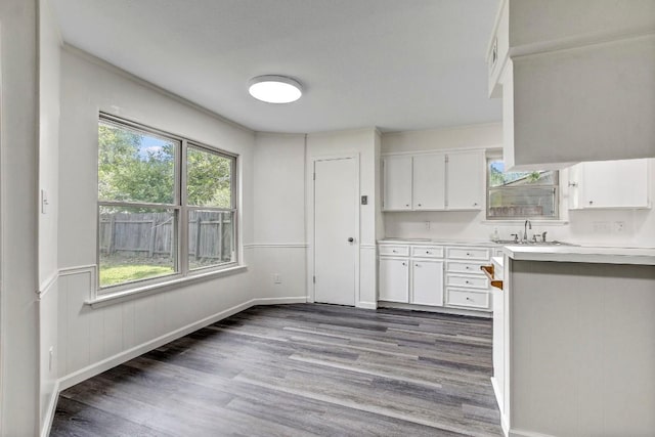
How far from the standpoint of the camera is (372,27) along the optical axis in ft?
6.58

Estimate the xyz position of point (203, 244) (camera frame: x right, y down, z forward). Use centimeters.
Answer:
(-145, 30, 362)

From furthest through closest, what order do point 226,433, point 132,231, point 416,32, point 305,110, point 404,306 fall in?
point 404,306 > point 305,110 > point 132,231 > point 416,32 > point 226,433

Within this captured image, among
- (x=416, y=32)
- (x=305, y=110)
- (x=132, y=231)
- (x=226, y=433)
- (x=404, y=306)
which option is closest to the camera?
(x=226, y=433)

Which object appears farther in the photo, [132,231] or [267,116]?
[267,116]

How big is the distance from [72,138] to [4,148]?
927 mm

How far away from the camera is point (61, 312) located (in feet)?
7.13

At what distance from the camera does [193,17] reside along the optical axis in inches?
75.5

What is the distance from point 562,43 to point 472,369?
2282mm

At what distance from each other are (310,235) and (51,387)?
3.07 meters

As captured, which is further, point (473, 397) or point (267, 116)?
point (267, 116)

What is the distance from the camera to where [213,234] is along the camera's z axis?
3.80 m

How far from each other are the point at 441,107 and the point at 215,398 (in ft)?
11.3

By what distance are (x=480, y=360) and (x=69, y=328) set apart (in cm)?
319

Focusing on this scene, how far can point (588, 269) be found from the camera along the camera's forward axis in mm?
1539

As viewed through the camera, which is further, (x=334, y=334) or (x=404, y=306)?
(x=404, y=306)

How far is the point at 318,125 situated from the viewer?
4.09 metres

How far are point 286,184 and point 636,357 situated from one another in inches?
151

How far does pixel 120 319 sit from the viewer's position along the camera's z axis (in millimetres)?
2582

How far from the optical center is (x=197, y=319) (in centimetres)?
339

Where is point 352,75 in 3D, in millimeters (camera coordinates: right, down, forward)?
(214, -1224, 2660)

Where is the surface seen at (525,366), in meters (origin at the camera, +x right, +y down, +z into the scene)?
(1.03, 0.77, 1.62)

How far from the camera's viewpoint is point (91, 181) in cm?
239
